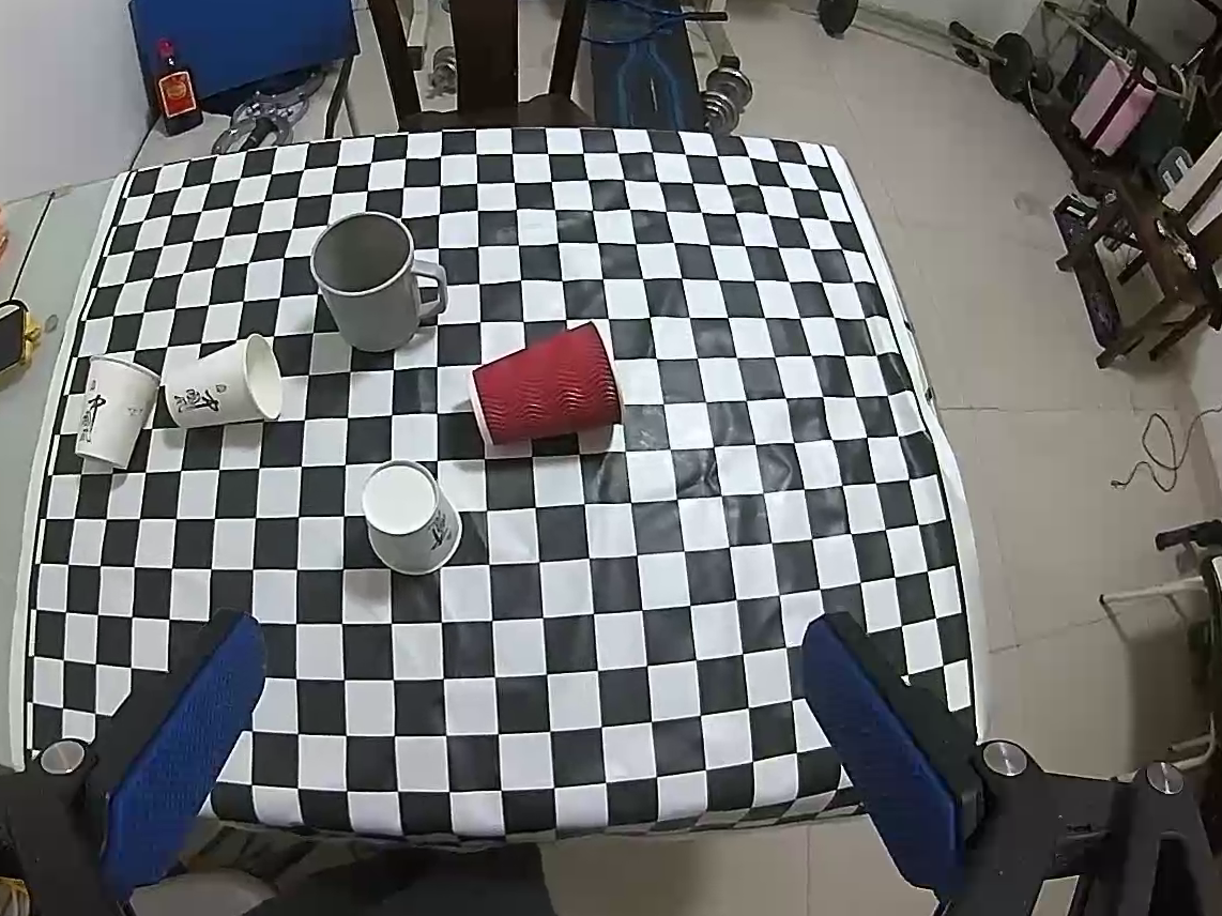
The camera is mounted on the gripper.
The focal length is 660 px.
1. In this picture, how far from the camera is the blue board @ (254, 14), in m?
0.931
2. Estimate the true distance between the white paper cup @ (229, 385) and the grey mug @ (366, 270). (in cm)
15.4
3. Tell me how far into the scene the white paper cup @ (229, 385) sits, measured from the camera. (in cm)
50.4
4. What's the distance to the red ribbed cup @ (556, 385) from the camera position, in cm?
50.2
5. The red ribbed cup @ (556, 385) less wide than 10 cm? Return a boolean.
True
